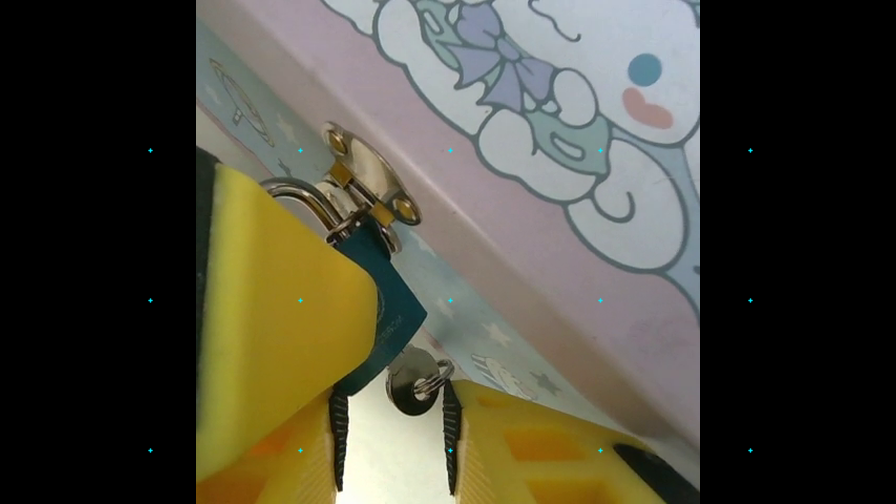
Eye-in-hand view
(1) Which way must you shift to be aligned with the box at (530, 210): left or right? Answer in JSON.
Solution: {"answer": "right"}
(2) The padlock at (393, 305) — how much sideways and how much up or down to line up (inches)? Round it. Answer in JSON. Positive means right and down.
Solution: {"right_in": 0, "down_in": -1}
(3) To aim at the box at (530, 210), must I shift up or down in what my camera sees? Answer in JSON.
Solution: {"answer": "up"}
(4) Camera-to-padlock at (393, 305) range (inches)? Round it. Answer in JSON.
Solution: {"answer_in": 3}
